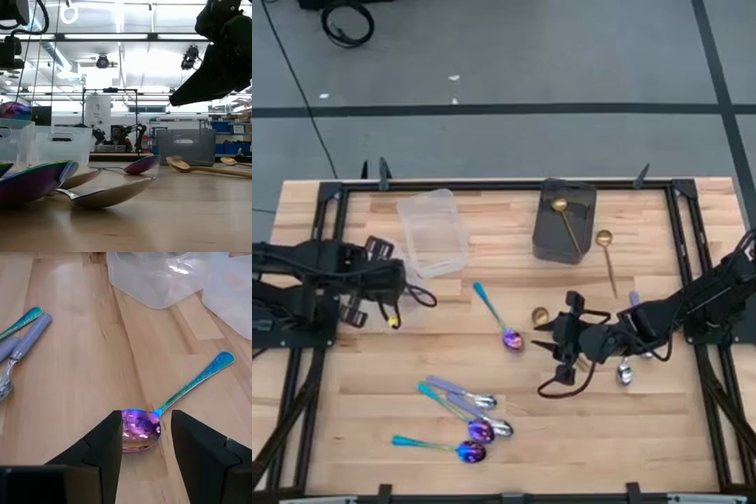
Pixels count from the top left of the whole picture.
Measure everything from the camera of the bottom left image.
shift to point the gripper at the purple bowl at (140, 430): Left 0 mm, down 53 mm
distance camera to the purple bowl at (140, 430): 194 mm
